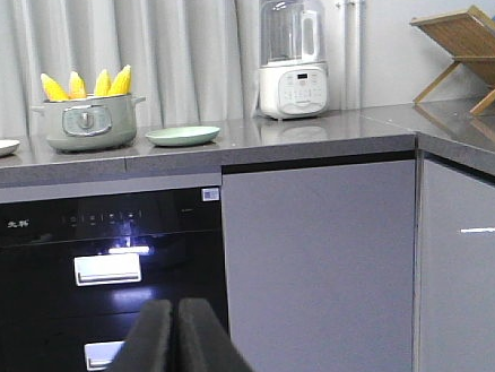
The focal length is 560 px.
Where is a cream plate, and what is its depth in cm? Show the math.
Location: (184, 136)
Opposite edges: (147, 139), (217, 133)
Size in the image = sqrt((217 - 147)^2 + (139 - 133)^2) = 70 px
Actual size ≈ 17.9 cm
Depth = focal length * actual size / size in the image = 560 * 17.9 / 70 = 143.2 cm
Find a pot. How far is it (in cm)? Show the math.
Location: (92, 122)
Opposite edges: (88, 97), (92, 148)
Size in the image = sqrt((92 - 88)^2 + (148 - 97)^2) = 51 px
Actual size ≈ 12.7 cm
Depth = focal length * actual size / size in the image = 560 * 12.7 / 51 = 139.5 cm
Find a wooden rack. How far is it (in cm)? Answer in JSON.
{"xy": [476, 43], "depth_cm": 157.1}
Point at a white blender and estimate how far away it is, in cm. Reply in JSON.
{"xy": [293, 71], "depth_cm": 171.8}
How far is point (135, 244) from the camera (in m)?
1.407
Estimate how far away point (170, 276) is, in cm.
143.1
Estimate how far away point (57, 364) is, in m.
1.488
